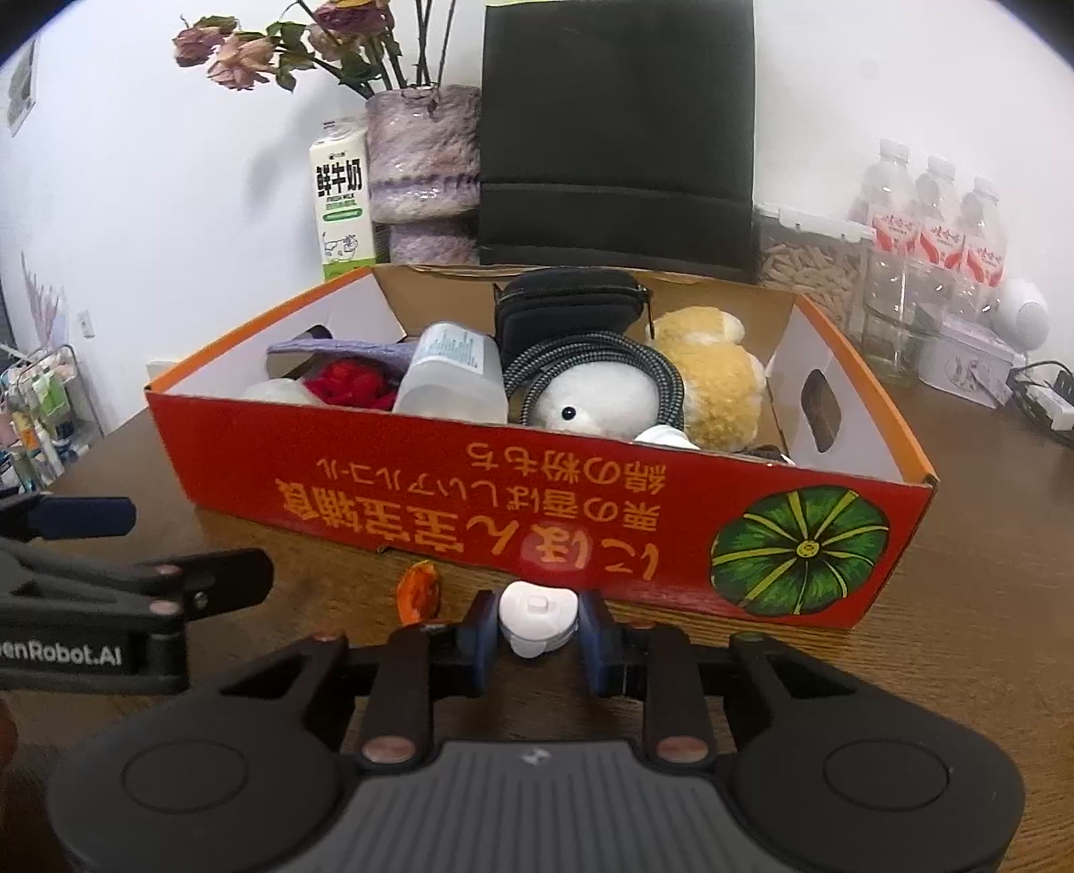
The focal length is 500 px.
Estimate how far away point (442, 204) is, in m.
0.439
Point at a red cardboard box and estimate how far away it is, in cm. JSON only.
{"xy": [538, 510], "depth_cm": 15.9}
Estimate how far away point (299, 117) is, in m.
0.516
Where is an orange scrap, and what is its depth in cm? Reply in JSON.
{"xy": [419, 590], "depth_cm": 17.1}
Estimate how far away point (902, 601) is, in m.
0.170
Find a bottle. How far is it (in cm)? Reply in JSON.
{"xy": [456, 375], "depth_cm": 18.4}
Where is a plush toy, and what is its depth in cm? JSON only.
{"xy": [711, 383], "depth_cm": 21.9}
